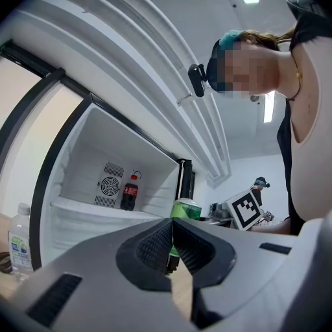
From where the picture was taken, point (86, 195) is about 30.4 cm away.
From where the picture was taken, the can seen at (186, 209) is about 18.1 cm away.
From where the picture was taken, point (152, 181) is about 47.7 cm away.
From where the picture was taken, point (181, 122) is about 122.2 cm away.
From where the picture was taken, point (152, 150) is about 33.6 cm away.
